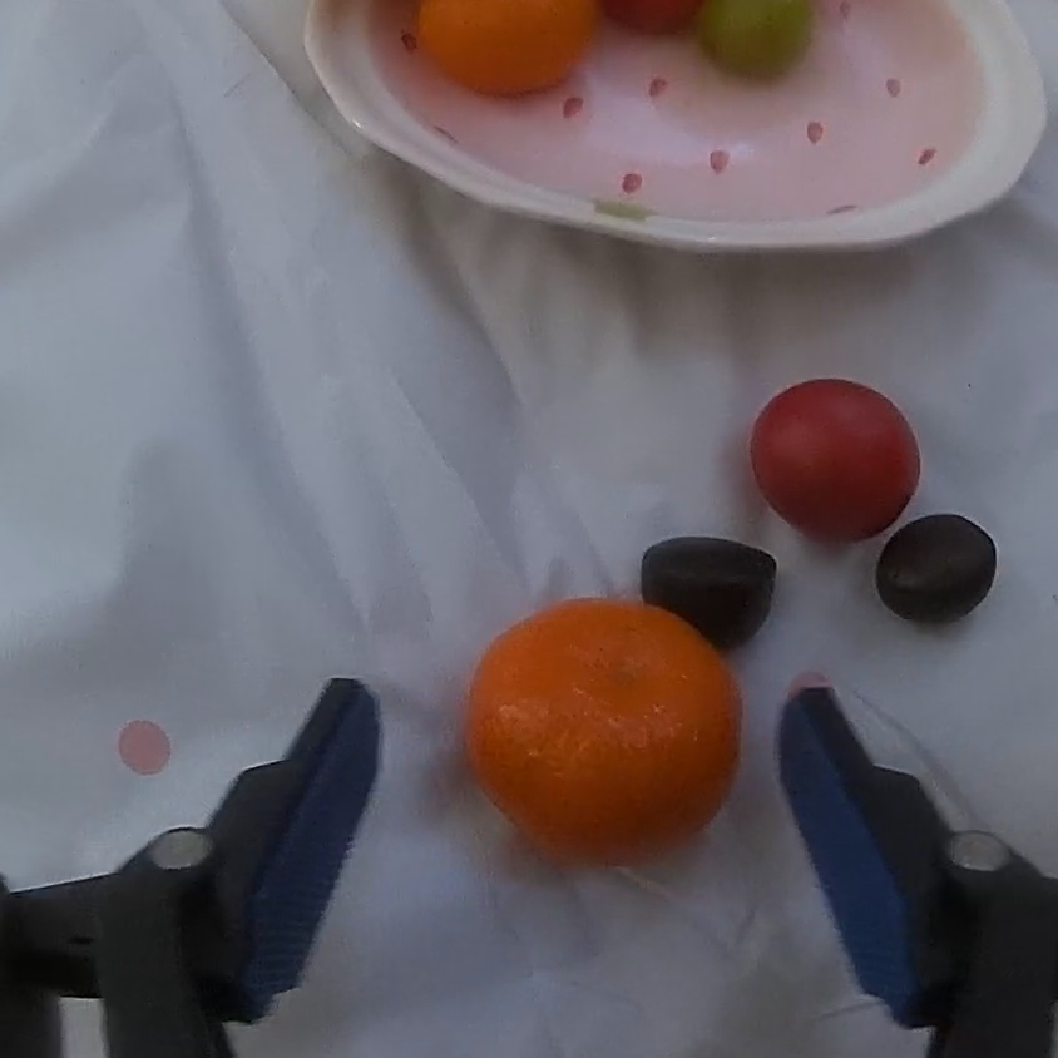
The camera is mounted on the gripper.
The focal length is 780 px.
To bring the red fruit at (832, 446) to the horizontal middle of the image, push it to the left.
Since the big orange at (603, 712) won't move, the red fruit at (832, 446) must go to the left in the image to meet it.
The side of the image the big orange at (603, 712) must move toward to reach the pink strawberry-print bowl at (909, 118) is the right.
the depth move for the big orange at (603, 712) to reach the pink strawberry-print bowl at (909, 118), relative to the camera, is farther
The answer for where the pink strawberry-print bowl at (909, 118) is vertically in the image relative to the big orange at (603, 712) is up.
For the big orange at (603, 712) versus the red fruit at (832, 446) in the camera frame, the vertical direction is down.
